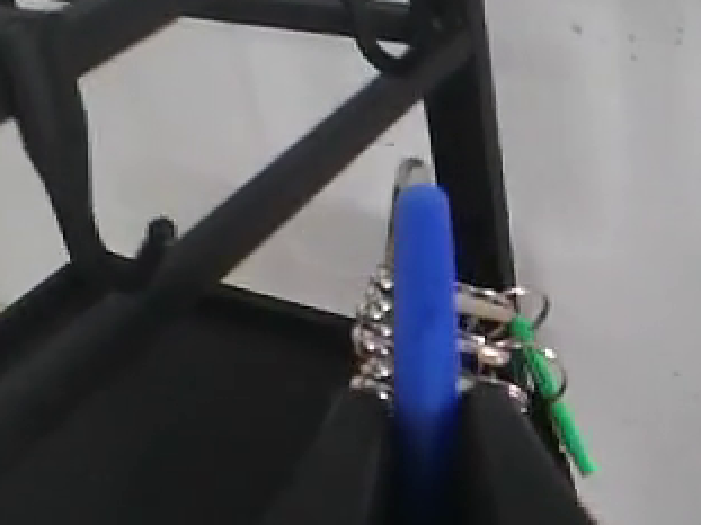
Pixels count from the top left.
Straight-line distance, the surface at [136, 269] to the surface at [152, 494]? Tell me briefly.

About 18.4 cm apart.

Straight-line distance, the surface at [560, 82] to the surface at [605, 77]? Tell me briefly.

About 2.1 cm apart.

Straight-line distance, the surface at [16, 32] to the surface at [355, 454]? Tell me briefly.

About 12.6 cm apart.

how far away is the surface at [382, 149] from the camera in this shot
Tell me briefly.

52.3 cm or so.

